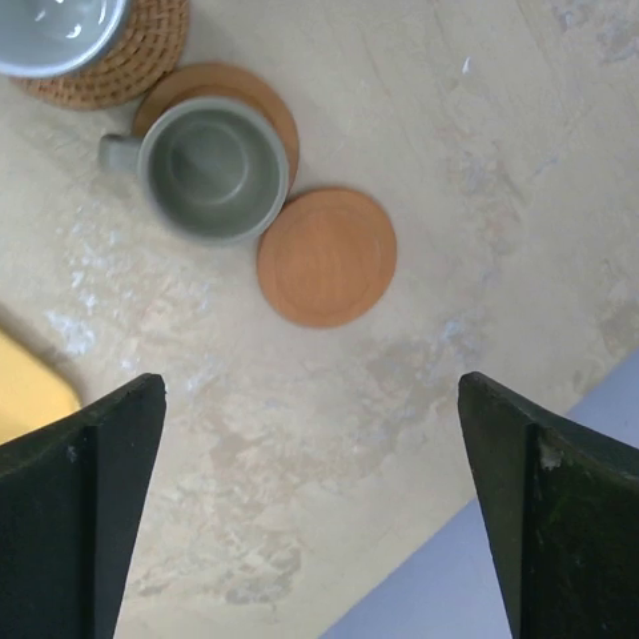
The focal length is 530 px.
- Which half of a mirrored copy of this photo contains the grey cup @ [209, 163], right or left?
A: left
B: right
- B: right
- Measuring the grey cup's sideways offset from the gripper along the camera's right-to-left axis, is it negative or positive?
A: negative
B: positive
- B: positive
